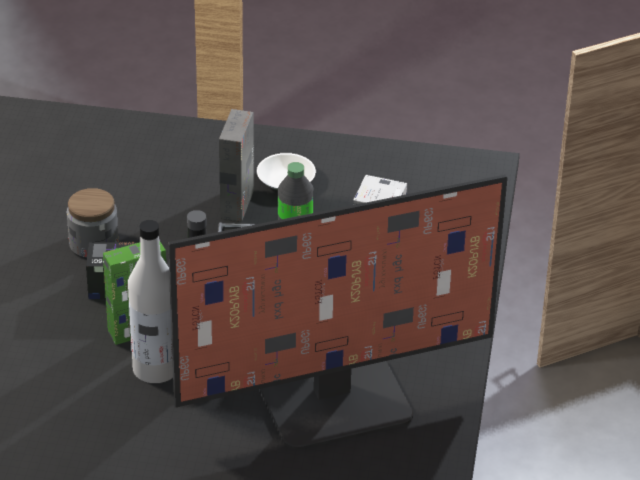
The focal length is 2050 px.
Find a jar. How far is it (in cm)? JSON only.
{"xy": [91, 219], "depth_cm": 354.1}
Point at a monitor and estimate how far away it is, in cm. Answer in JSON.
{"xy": [334, 306], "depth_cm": 318.8}
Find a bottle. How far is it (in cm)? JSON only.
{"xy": [150, 310], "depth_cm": 325.7}
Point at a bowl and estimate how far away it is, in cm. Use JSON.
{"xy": [277, 168], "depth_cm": 379.6}
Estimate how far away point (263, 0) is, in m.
5.86
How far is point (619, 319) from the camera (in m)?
4.72
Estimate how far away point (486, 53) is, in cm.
567.1
